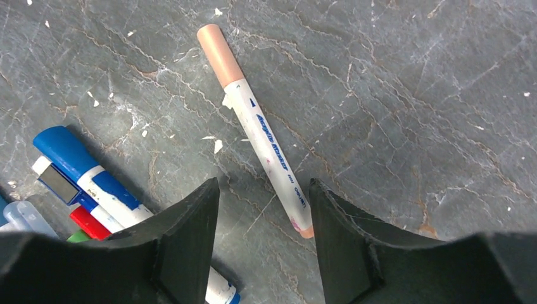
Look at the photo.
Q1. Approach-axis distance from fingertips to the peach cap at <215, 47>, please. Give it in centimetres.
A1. 4.7cm

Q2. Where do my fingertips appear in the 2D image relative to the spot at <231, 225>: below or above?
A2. Above

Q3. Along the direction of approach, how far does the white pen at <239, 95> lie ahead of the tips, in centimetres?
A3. 3.0cm

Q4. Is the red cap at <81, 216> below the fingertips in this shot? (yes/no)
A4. Yes

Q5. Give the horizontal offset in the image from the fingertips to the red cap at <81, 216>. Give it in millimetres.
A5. Left: 104mm

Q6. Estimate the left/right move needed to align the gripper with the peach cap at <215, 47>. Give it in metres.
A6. Left: 0.024m

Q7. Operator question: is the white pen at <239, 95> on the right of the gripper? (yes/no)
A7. No

